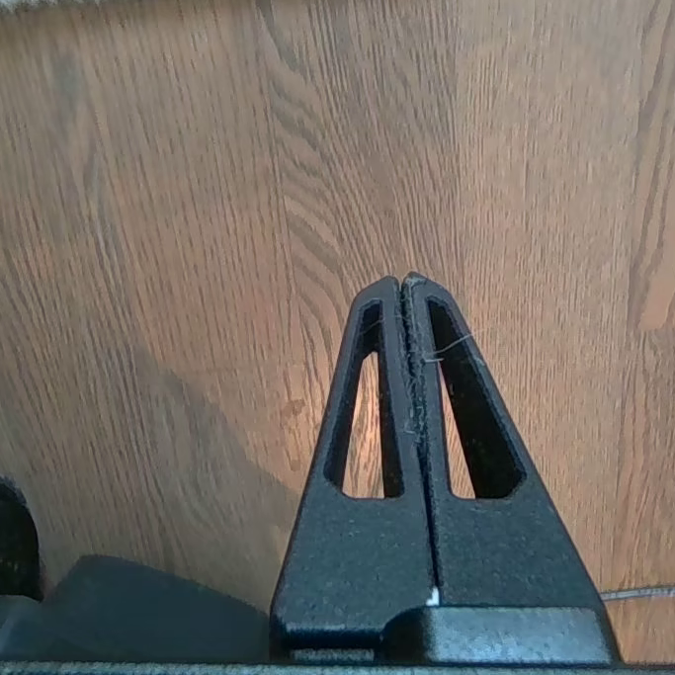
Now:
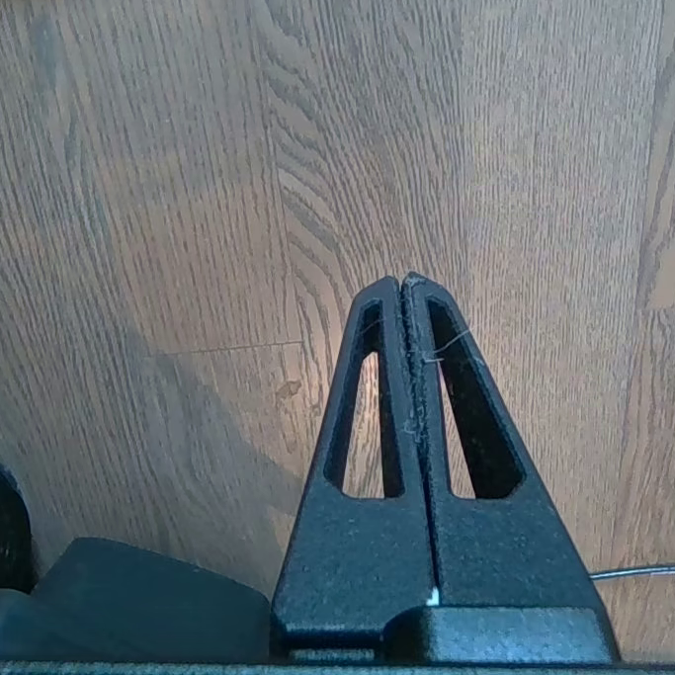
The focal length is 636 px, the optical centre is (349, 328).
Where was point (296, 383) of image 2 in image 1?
[300, 402]
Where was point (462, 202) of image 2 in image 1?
[458, 226]
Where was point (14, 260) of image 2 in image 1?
[32, 282]
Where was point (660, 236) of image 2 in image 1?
[648, 259]
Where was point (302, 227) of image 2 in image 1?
[307, 251]
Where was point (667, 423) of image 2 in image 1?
[661, 442]
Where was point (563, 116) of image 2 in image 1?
[553, 146]
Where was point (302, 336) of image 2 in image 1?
[306, 356]
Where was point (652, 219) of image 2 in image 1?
[640, 243]
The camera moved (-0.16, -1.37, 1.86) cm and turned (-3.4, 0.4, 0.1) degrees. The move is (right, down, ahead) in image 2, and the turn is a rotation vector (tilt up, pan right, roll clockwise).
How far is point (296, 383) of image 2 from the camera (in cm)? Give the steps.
Match in image 1: (300, 402)
Lens distortion: small
Corrected for the turn = (300, 402) rotated by (3.4, -0.4, -0.1) degrees = (296, 364)
Disparity in y = 364 - 383 = -19 px
Pixels from centre = 364 - 328 = 36 px
Depth = (focal length * move down - pixels from centre * move ahead) / disparity = (636 * (-1.37) - 36 * 1.86) / (-19) = (-871.32 - 66.96) / (-19) = -938.28 / (-19) = 49.4 cm
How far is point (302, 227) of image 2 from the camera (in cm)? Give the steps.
Match in image 1: (307, 251)
Lens distortion: small
Corrected for the turn = (307, 251) rotated by (3.4, -0.4, -0.1) degrees = (302, 212)
Disparity in y = 212 - 227 = -15 px
Pixels from centre = 212 - 328 = -116 px
Depth = (focal length * move down - pixels from centre * move ahead) / disparity = (636 * (-1.37) - (-116) * 1.86) / (-15) = (-871.32 - (-215.76)) / (-15) = -655.56 / (-15) = 43.7 cm
